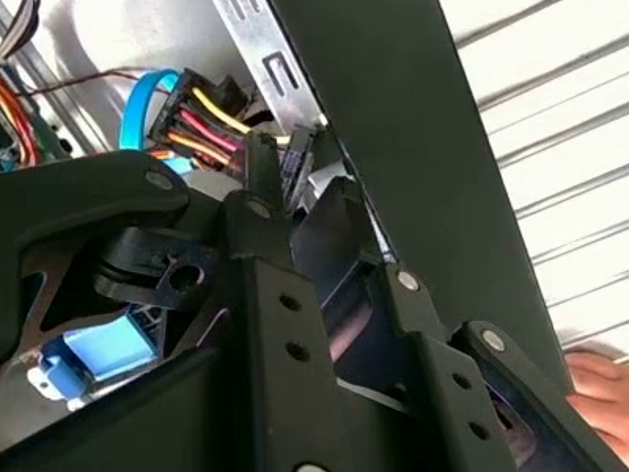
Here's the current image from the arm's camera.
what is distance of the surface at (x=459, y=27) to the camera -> 33.3 centimetres
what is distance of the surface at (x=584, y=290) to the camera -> 43.6 centimetres
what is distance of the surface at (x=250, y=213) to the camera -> 11.5 centimetres
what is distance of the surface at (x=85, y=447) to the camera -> 6.2 centimetres
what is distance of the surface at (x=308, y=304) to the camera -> 9.5 centimetres
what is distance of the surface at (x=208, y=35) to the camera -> 31.8 centimetres
